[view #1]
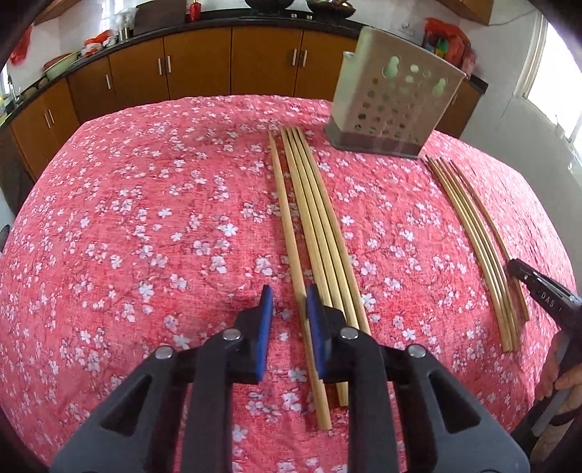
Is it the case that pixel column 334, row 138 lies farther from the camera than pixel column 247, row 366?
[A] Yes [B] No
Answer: [A] Yes
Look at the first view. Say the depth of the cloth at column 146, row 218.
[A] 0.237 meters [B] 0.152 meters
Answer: [B] 0.152 meters
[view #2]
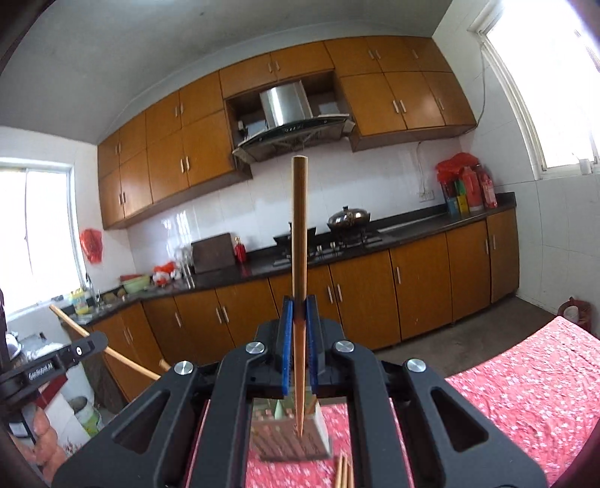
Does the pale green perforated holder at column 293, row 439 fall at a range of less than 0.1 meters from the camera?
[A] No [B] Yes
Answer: [A] No
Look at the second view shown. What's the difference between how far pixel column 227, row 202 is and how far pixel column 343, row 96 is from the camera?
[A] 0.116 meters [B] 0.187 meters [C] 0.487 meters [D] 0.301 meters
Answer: [C] 0.487 meters
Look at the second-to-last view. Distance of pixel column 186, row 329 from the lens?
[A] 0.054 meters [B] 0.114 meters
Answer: [B] 0.114 meters
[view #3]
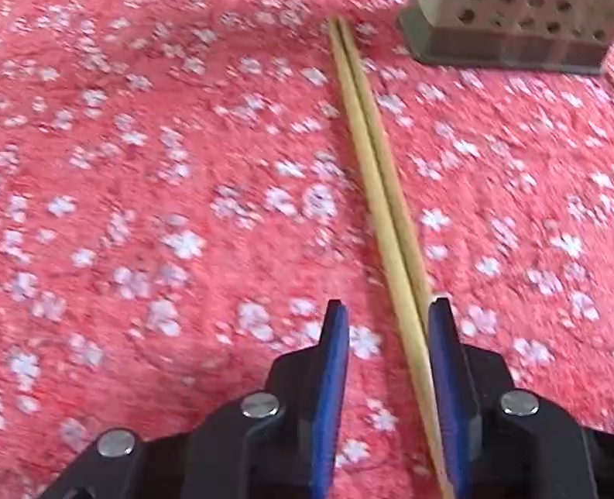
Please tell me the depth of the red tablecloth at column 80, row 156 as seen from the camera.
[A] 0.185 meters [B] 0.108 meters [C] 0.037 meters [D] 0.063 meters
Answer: [A] 0.185 meters
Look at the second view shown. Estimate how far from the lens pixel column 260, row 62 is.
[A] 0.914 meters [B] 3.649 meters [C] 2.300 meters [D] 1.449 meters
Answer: [D] 1.449 meters
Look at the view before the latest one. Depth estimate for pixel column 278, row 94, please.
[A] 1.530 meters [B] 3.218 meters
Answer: [A] 1.530 meters
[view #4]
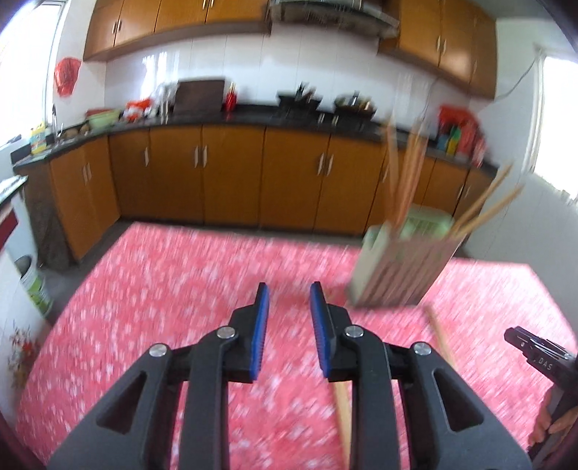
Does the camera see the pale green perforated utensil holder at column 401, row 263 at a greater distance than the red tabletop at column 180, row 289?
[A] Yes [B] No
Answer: [B] No
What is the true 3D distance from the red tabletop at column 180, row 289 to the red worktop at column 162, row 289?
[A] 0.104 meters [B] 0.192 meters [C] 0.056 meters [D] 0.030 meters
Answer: [D] 0.030 meters
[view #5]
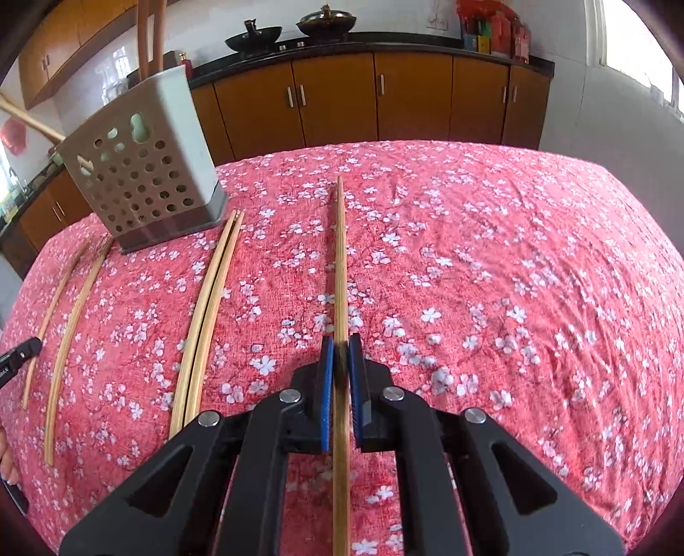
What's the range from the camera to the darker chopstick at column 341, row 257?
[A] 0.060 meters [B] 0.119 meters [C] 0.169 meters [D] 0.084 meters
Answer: [C] 0.169 meters
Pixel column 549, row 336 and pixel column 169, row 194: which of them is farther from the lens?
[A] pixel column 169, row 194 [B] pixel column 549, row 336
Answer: [A] pixel column 169, row 194
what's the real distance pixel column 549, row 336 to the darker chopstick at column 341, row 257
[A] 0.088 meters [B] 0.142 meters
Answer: [B] 0.142 meters
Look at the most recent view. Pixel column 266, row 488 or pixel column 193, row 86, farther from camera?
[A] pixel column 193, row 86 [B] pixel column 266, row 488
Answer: [A] pixel column 193, row 86
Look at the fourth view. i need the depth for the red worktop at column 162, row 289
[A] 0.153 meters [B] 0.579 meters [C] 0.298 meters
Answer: [C] 0.298 meters
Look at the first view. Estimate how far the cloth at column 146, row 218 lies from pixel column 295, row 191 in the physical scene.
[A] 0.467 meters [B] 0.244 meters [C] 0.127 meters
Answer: [C] 0.127 meters
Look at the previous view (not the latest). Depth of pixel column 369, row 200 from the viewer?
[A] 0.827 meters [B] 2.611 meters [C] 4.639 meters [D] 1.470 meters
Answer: [D] 1.470 meters
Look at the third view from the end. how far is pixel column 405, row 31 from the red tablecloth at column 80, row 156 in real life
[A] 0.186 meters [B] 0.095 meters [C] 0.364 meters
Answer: [A] 0.186 meters
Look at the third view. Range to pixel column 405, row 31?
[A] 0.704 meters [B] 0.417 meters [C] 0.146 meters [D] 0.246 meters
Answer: [D] 0.246 meters
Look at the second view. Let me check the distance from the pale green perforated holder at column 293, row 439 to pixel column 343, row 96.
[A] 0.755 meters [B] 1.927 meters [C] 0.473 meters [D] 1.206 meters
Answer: [B] 1.927 meters
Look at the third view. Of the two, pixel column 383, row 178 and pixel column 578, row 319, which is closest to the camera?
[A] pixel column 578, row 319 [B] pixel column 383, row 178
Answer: [A] pixel column 578, row 319
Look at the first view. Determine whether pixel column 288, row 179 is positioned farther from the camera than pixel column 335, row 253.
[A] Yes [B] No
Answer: [A] Yes
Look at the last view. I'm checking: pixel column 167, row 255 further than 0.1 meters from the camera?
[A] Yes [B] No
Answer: [A] Yes
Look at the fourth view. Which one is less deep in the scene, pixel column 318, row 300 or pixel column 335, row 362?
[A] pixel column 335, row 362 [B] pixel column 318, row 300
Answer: [A] pixel column 335, row 362
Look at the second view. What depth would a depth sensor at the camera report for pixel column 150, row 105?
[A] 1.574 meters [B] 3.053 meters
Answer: [A] 1.574 meters
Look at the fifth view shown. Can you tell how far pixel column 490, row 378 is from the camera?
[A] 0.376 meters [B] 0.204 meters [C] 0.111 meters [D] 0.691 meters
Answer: [C] 0.111 meters
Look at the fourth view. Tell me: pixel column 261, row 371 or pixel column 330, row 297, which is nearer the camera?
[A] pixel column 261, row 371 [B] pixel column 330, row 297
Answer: [A] pixel column 261, row 371
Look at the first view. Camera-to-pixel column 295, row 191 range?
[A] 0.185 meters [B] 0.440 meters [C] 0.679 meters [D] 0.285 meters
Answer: [A] 0.185 meters
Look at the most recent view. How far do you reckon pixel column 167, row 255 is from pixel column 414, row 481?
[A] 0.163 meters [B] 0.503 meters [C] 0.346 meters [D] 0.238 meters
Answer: [D] 0.238 meters
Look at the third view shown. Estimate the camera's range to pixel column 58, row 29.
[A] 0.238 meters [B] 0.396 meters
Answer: [A] 0.238 meters
